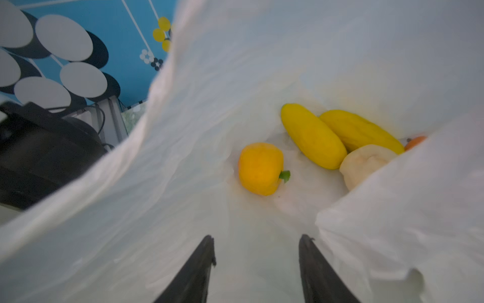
How wide does the round orange-yellow toy fruit at pixel column 261, row 169 measure (m)? Number only.

0.057

Camera-to-round orange-yellow toy fruit at pixel column 261, row 169 range (m)? Number only.

0.208

